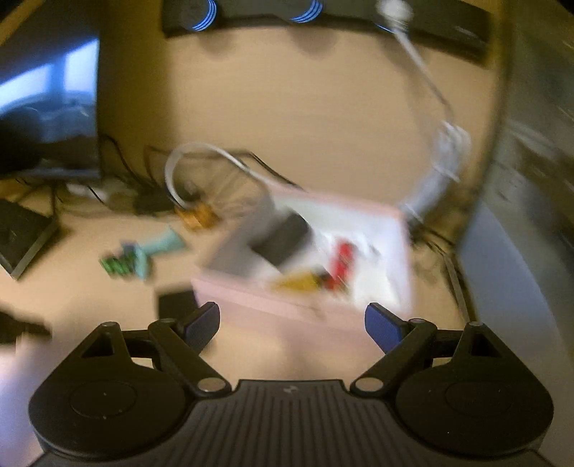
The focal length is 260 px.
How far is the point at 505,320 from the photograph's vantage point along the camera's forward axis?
0.592ft

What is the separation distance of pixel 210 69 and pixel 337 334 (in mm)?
423

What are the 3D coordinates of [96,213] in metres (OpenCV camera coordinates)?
(-0.377, -0.051, 0.420)

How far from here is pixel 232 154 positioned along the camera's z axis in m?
0.432

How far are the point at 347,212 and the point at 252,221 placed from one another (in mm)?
133

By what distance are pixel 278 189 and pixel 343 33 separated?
25.5 cm

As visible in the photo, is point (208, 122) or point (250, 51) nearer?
point (250, 51)

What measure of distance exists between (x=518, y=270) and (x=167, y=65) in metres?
0.574

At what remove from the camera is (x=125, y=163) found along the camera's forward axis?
19.08 inches

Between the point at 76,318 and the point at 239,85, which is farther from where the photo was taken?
the point at 239,85

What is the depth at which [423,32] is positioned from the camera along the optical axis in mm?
247

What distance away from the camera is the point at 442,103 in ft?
1.017

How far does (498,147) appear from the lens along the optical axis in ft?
0.803

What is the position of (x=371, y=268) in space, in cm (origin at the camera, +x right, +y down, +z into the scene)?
(10.7, 3.8, 34.2)

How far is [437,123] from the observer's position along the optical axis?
328 millimetres

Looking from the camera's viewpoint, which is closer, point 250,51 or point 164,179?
point 250,51

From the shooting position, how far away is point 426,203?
1.175 feet

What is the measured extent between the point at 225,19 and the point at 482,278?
497 mm

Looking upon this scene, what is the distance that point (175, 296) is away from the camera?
0.261 m

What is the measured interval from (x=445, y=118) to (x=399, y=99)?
7.6 centimetres

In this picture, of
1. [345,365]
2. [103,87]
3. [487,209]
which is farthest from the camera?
[103,87]

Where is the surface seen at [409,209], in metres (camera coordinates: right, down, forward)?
(0.179, -0.045, 0.374)

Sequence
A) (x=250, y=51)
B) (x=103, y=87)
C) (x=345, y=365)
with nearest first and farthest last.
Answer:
(x=345, y=365) < (x=250, y=51) < (x=103, y=87)
